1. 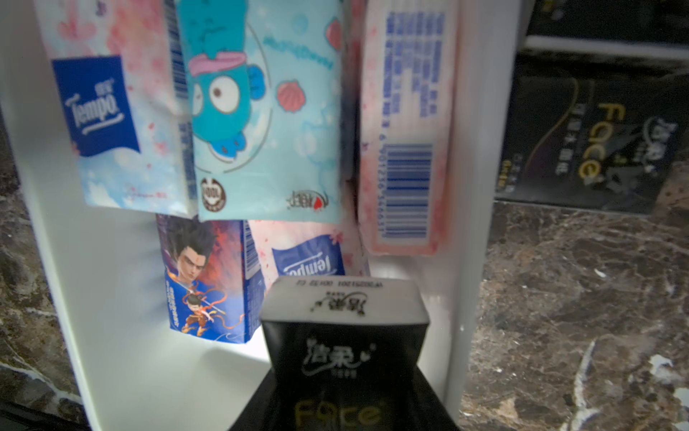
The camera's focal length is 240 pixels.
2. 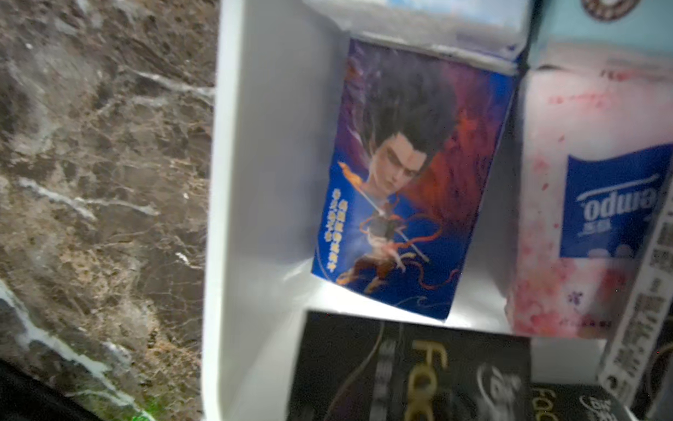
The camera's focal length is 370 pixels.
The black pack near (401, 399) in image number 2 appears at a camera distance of 3.0 inches.
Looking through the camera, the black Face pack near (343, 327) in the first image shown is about 2.2 inches away.
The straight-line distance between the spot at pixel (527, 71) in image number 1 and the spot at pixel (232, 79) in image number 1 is 4.4 inches.
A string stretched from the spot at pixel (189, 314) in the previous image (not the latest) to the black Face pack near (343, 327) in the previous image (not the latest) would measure 4.6 inches.
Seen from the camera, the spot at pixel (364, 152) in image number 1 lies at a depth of 3.0 inches.
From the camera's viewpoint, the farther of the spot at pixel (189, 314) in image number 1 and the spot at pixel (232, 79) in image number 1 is the spot at pixel (189, 314) in image number 1.
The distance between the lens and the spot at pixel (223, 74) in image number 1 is 2.9 inches.
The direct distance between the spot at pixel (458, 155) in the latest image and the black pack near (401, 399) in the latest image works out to 2.5 inches.
